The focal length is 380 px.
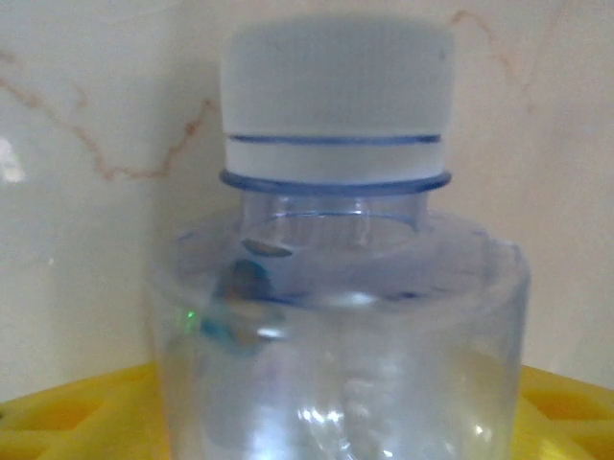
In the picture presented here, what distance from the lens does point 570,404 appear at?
6.8cm

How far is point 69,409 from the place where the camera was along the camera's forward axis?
7.0 cm

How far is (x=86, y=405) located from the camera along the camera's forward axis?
0.071 m

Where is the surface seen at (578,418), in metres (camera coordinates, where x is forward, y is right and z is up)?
(0.065, 0.047, -0.033)

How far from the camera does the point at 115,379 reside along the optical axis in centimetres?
7.5

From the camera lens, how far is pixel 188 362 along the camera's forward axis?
118 mm

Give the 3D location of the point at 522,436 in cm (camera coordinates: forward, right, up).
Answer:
(5.9, 3.4, -3.3)

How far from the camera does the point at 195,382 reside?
0.115 metres

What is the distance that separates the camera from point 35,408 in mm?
66

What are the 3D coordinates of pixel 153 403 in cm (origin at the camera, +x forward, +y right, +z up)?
(7.4, -3.0, -3.4)

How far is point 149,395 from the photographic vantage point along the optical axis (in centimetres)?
7.2

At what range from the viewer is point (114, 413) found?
0.215ft
